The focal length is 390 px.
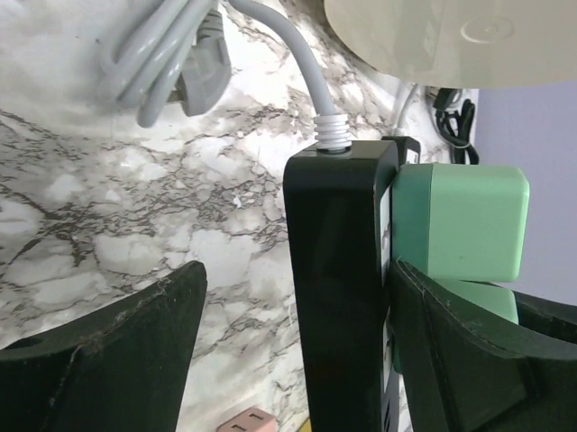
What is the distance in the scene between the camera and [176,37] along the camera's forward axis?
0.196m

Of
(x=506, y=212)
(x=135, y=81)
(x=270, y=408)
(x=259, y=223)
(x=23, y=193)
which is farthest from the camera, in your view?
(x=270, y=408)

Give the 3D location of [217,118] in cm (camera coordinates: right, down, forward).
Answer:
(-4.6, -6.4, 25.9)

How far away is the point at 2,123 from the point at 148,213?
78 mm

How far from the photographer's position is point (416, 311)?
109 millimetres

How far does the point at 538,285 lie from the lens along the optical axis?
73.1 centimetres

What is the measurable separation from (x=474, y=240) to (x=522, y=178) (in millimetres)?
27

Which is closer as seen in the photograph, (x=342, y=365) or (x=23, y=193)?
(x=342, y=365)

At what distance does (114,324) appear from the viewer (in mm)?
87

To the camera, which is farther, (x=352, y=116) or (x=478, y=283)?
(x=352, y=116)

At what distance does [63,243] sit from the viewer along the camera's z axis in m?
0.194

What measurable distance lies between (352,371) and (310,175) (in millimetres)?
75

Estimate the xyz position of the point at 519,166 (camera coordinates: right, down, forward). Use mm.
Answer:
(467, -101, 752)

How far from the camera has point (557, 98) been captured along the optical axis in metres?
0.714

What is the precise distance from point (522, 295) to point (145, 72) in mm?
209

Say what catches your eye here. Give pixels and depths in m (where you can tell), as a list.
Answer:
- grey cable [307, 62]
- black power strip [342, 288]: 0.132 m

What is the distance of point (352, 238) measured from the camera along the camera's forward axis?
12.5 cm

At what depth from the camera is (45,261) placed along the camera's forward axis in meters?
0.189
